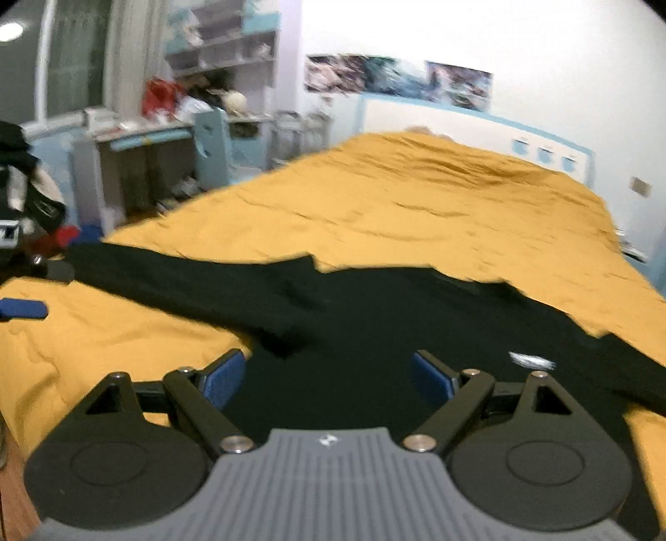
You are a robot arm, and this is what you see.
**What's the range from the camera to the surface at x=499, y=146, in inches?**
64.3 in.

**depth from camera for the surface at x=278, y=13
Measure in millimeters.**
1545 mm.

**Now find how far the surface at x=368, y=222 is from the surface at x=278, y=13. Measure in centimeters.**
187.1 cm.

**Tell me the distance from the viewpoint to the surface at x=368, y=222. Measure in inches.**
33.6 in.

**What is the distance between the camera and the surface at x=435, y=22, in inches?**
57.4 in.

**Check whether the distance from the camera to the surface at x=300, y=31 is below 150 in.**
Yes.

